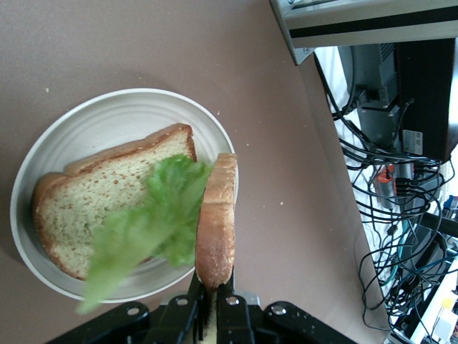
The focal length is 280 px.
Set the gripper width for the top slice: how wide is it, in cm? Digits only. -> 1.7
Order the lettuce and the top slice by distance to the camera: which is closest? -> top slice
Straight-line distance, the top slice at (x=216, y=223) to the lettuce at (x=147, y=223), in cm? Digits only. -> 10.9
